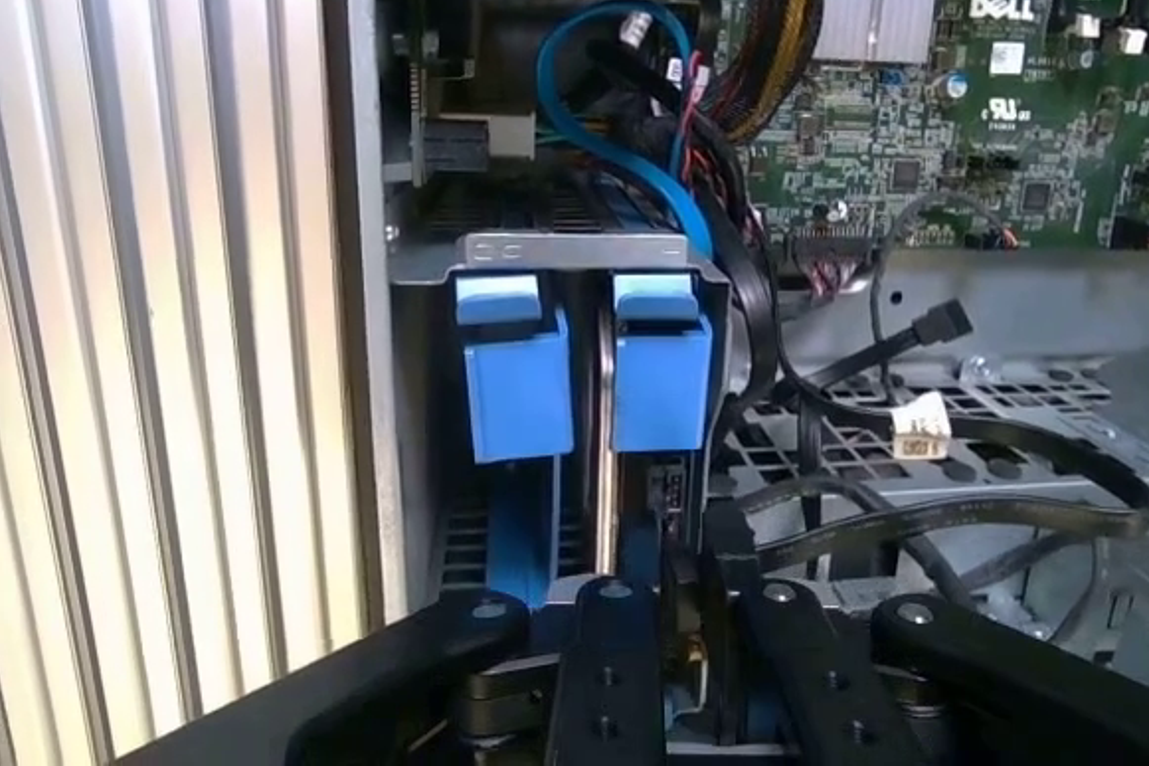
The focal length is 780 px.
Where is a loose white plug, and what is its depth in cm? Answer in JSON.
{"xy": [918, 428], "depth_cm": 18.7}
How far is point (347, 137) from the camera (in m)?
0.131
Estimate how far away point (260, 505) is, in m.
0.325
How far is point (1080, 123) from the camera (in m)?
0.305
